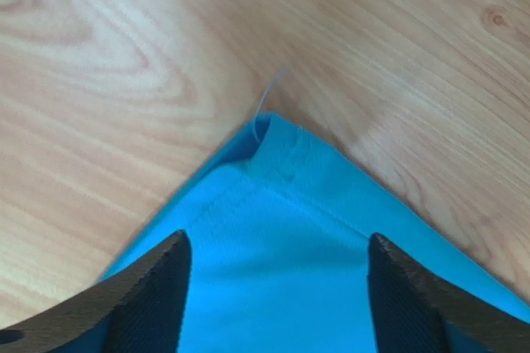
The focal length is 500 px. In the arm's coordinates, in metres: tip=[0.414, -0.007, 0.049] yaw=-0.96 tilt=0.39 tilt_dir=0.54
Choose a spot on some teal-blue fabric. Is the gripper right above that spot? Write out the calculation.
Teal-blue fabric: at (278, 210)
Going straight down, the gripper lands at: (276, 193)
Gap right in the image ≈ 0.001 m
Gap up in the image ≈ -0.008 m
Image right, in the arm's axes = (cos(yaw), sin(yaw)) = (cos(-0.96), sin(-0.96)) = (0.574, -0.819)
Image up, in the arm's axes = (-sin(yaw), cos(yaw)) = (0.819, 0.574)
Move = gap right × image right + gap up × image up = 0.001 × (0.574, -0.819) + (-0.008) × (0.819, 0.574) = (-0.006, -0.005) m
New position = tip + move = (0.414, -0.007) + (-0.006, -0.005) = (0.408, -0.012) m
Length of the move = √((-0.006)² + (-0.005)²) = 0.008 m
Lined up (within 0.02 m)? 0.008 < 0.02, so yes
